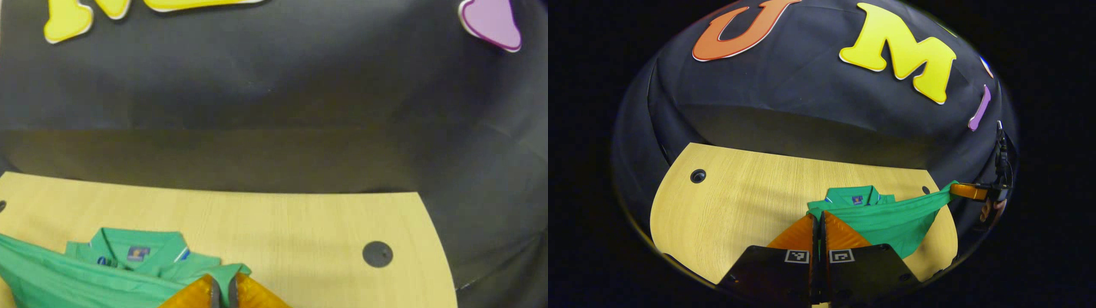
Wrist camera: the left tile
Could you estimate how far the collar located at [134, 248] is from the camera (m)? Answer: 0.317 meters
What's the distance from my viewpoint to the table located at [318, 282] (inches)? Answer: 12.0 inches
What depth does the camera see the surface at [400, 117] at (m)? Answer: 0.307 meters
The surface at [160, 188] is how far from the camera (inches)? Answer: 17.6 inches
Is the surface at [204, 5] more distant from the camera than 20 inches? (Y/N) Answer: N
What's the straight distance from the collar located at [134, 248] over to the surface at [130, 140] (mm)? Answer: 200 millimeters
